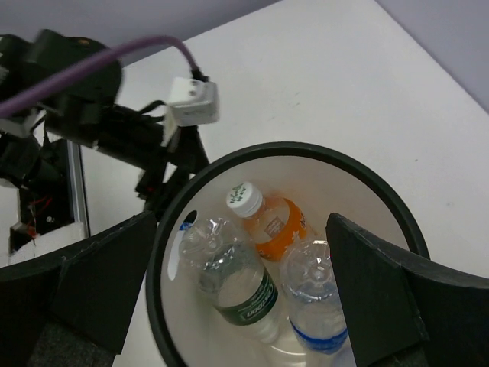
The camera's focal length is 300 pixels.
the orange bottle grip opening ... 50 millimetres
depth reading for the blue label at pixel <330, 345> ... 270 millimetres
distance camera to the orange bottle ... 283 millimetres
real length of the orange bottle ... 72 millimetres
real distance the orange bottle at pixel <273, 221> to the blue label at pixel <330, 345> ... 124 millimetres
